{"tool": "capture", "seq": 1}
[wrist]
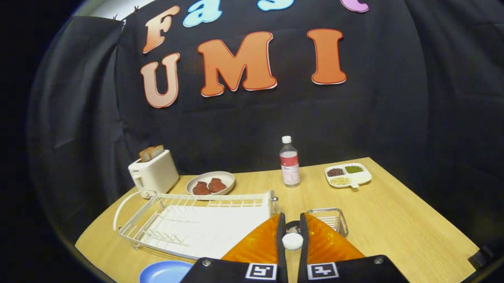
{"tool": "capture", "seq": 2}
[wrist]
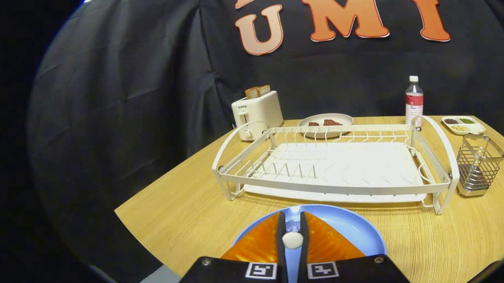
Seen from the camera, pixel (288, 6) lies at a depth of 24 inches.
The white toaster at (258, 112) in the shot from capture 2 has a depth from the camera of 23 inches.
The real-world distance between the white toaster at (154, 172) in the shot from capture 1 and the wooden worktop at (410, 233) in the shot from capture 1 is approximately 30 inches.
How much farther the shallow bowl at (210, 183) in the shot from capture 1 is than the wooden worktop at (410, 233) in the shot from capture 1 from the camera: 17 inches.
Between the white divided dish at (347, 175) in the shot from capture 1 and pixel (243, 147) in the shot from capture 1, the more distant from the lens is pixel (243, 147) in the shot from capture 1.
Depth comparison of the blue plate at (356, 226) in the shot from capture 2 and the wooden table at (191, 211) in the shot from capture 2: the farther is the wooden table.
